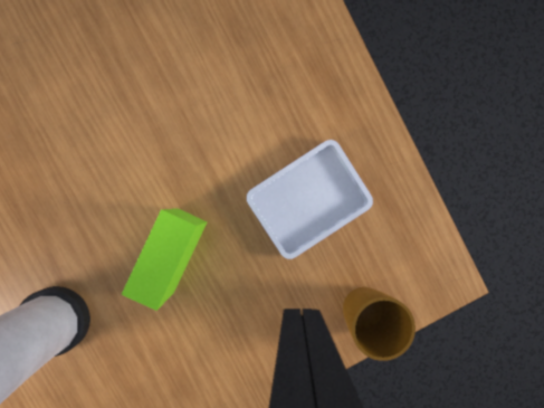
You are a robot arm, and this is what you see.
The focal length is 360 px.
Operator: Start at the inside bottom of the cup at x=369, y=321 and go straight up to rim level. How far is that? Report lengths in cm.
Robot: ~8 cm
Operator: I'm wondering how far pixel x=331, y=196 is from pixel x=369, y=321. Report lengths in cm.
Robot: ~18 cm
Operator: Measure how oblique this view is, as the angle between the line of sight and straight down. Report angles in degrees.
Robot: ~1 deg
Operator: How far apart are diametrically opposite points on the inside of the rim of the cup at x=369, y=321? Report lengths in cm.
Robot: ~7 cm
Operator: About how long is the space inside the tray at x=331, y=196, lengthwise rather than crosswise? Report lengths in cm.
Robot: ~13 cm
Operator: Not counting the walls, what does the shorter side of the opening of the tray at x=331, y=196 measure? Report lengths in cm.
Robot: ~9 cm
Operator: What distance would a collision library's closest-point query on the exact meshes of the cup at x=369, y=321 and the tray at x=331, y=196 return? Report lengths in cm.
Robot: ~8 cm
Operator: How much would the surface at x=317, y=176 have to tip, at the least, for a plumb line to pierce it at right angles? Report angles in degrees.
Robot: ~0 deg
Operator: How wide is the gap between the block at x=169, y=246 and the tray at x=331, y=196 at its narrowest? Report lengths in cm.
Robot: ~6 cm
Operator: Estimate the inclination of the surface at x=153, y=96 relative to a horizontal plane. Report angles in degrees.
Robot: ~0 deg
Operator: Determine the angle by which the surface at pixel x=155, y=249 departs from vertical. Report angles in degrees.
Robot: ~90 deg
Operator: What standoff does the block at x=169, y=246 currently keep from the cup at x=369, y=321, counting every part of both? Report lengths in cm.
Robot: ~21 cm
